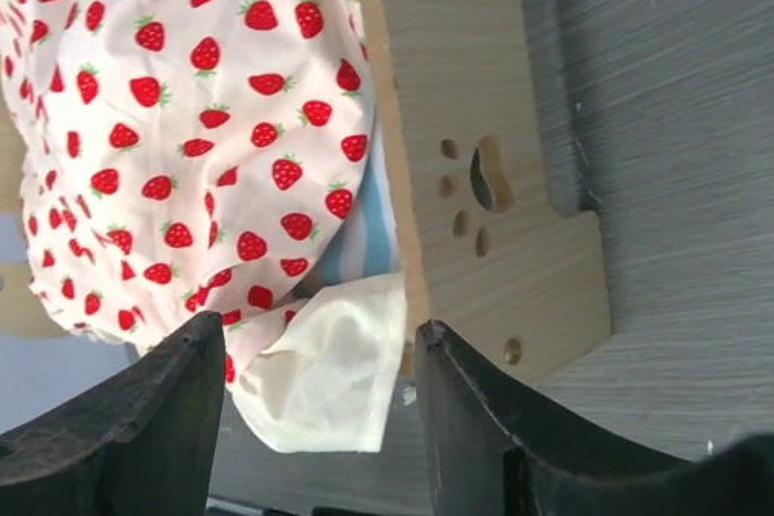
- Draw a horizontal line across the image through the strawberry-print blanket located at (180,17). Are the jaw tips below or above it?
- The jaw tips appear below the strawberry-print blanket located at (180,17) in the image.
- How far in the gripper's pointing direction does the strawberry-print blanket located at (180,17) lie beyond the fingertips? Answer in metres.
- 0.211 metres forward.
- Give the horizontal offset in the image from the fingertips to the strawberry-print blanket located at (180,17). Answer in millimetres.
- From here, 72 millimetres left.
